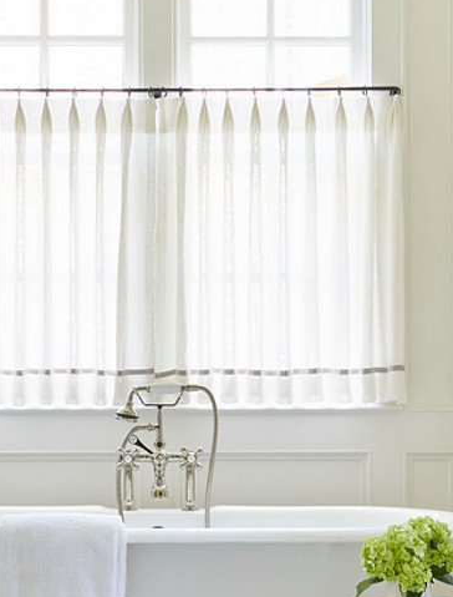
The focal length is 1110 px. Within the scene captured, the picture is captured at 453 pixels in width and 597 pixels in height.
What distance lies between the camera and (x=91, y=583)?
2.69 m

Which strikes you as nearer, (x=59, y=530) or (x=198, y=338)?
(x=59, y=530)

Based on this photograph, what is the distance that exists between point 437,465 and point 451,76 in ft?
4.16

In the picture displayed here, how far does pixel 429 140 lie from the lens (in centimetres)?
370

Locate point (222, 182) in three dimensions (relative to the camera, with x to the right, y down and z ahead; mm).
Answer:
(-15, -375, 3620)

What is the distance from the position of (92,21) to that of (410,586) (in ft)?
6.99

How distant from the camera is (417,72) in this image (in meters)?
3.70

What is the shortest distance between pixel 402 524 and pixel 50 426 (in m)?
1.20

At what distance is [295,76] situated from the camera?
378 cm

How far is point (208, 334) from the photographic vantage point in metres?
3.57

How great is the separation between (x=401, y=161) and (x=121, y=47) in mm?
1008

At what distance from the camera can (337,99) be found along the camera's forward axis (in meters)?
3.66

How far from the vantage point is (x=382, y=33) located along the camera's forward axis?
3701 mm

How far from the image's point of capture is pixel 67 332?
3557 mm

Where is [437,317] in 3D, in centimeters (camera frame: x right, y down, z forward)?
(69, 6, 367)

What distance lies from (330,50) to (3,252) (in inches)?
50.8

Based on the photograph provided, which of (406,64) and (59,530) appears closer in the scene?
(59,530)

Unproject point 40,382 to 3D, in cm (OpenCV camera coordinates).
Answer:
(-60, 27, 354)

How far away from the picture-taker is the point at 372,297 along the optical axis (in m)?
3.59

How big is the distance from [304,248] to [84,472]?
1.01 metres

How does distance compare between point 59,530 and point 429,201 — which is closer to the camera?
point 59,530
